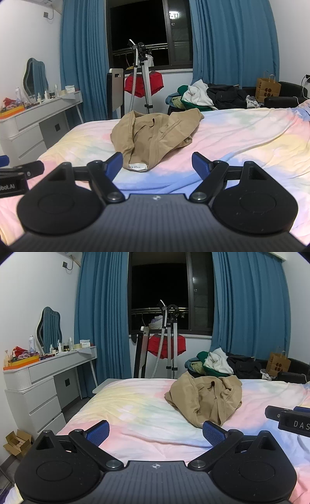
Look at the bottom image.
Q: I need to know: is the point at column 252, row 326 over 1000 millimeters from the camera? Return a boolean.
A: True
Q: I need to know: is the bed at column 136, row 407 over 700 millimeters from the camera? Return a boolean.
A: False
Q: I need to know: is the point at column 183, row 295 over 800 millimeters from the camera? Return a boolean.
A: True
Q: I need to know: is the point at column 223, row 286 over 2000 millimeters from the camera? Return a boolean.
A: False
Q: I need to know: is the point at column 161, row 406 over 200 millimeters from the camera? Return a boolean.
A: True
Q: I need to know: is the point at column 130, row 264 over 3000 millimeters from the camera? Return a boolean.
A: False
